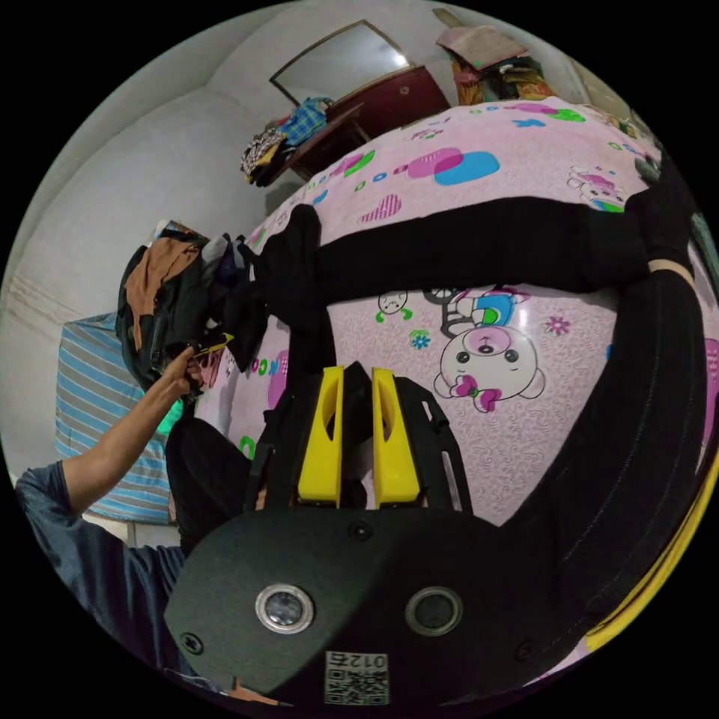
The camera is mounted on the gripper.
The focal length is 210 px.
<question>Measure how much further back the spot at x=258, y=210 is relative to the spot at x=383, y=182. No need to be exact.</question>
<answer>Roughly 1447 millimeters farther from the camera.</answer>
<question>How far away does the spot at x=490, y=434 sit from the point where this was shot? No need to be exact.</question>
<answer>About 158 millimeters from the camera.</answer>
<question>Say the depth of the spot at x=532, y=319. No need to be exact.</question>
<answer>Depth: 155 millimeters.</answer>
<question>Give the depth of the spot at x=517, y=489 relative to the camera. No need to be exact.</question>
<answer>The depth is 130 millimeters.</answer>
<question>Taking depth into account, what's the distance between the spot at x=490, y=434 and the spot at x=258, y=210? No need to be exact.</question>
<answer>I'd say 2716 millimeters.</answer>
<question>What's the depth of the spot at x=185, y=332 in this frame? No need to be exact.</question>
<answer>The spot at x=185, y=332 sits about 543 millimeters away.</answer>
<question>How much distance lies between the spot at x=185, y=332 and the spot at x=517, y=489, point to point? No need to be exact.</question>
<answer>approx 836 millimeters</answer>
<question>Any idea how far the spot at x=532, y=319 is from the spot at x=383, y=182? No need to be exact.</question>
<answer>That's roughly 429 millimeters.</answer>
